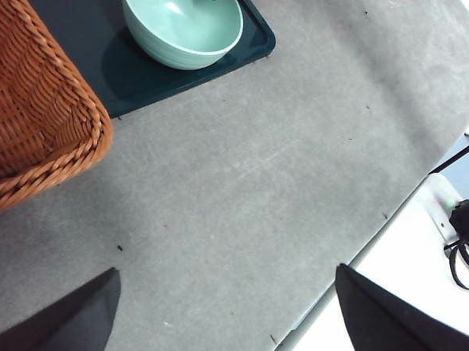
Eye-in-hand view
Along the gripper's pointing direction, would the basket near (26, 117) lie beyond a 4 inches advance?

yes

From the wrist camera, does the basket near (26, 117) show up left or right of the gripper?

left

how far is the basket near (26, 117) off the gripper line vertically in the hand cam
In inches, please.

up by 0.9 inches

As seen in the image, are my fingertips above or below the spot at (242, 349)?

above

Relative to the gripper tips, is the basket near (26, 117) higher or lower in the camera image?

higher

